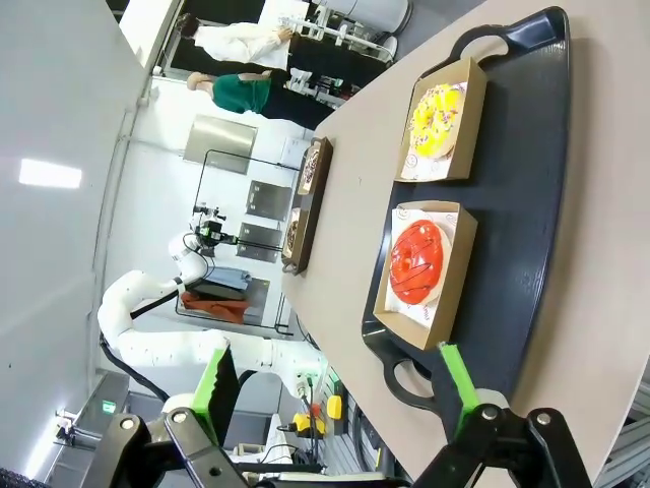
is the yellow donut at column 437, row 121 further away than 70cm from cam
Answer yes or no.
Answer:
no
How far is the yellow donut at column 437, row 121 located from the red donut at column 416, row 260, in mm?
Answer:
roughly 160mm
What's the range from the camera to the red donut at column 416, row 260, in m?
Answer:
roughly 0.376m
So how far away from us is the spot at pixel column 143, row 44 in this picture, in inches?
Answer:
roughly 134.1in
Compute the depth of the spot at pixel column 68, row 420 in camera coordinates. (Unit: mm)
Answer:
roughly 2912mm
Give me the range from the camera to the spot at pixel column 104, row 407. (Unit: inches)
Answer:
roughly 149.8in
